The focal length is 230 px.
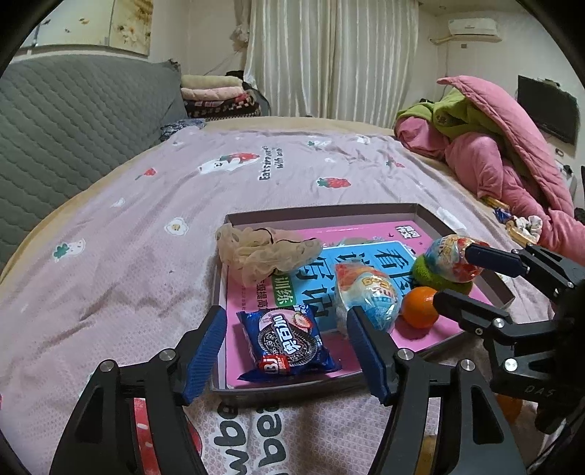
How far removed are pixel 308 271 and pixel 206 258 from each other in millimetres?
122

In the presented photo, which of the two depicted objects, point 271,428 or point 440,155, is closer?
point 271,428

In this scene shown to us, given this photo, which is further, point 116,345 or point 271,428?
point 116,345

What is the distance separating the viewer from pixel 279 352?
0.137 meters

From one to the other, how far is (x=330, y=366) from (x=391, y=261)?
0.538ft

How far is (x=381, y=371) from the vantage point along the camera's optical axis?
0.228 feet

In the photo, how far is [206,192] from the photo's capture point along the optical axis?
1.282 feet

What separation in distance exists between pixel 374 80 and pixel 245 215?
2.952 meters

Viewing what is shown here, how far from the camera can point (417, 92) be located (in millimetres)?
2140

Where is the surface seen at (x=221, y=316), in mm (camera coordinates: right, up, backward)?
(-36, -35, -112)

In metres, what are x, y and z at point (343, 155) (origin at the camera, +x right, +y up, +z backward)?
(0.162, 0.282, -0.613)

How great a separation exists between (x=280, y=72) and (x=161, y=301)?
9.055 ft

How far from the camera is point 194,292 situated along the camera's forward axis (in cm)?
21.6

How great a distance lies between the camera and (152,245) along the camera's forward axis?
10.07 inches

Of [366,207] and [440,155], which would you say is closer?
[366,207]

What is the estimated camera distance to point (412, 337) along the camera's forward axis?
0.168 metres

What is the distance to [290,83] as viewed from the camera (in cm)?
211.8
